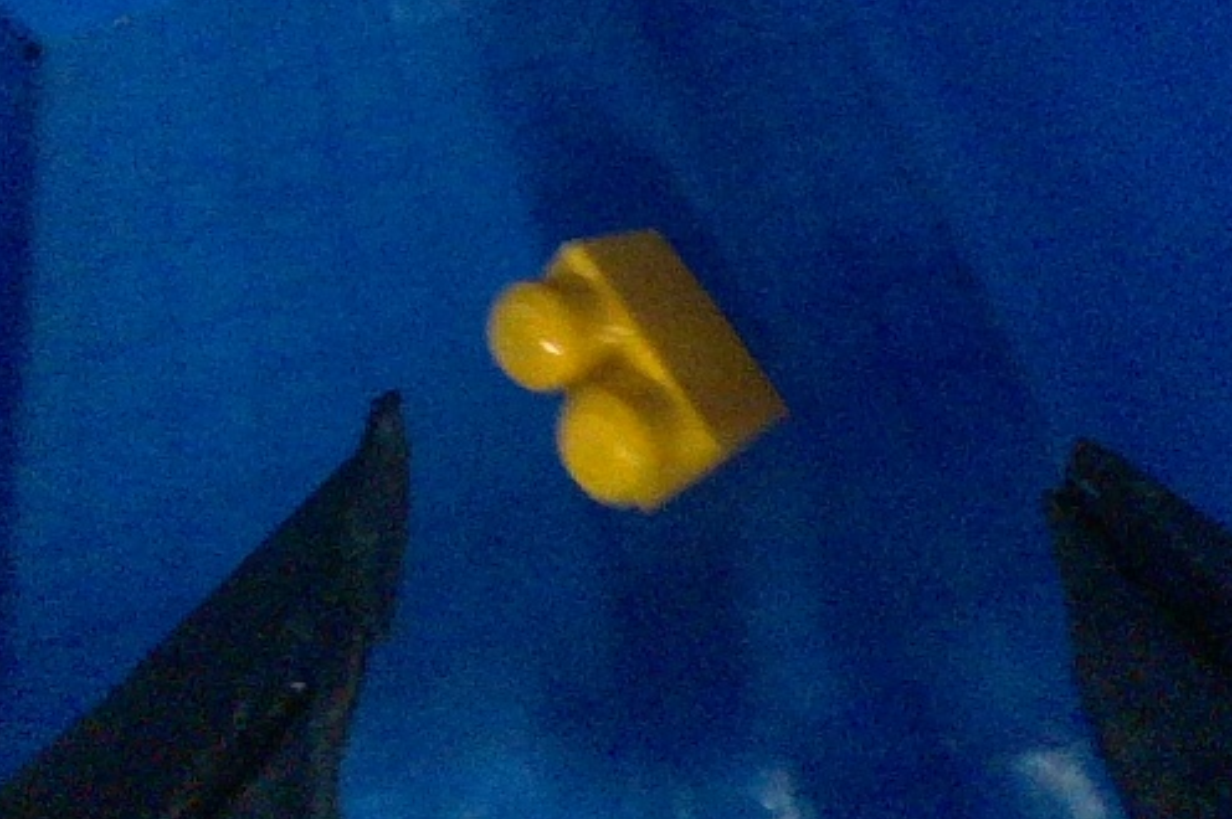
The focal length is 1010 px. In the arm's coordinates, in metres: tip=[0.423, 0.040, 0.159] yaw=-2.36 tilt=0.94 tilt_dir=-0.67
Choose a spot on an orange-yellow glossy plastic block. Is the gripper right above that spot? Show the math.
Orange-yellow glossy plastic block: pixel (617, 331)
Going straight down, the gripper lands at: (794, 598)
Gap right in the picture ≈ -0.041 m
Gap up in the picture ≈ 0.071 m
Picture right, in the arm's axes = (cos(yaw), sin(yaw)) = (cos(-2.36), sin(-2.36)) = (-0.710, -0.704)
Picture up, in the arm's axes = (-sin(yaw), cos(yaw)) = (0.704, -0.710)
Move = gap right × picture right + gap up × picture up = -0.041 × (-0.710, -0.704) + 0.071 × (0.704, -0.710) = (0.079, -0.022) m
Goal = tip + move = (0.423, 0.040) + (0.079, -0.022) = (0.502, 0.018) m
Length of the move = √(0.079² + (-0.022)²) = 0.082 m
Lined up (within 0.02 m)? 0.082 ≥ 0.02, so no
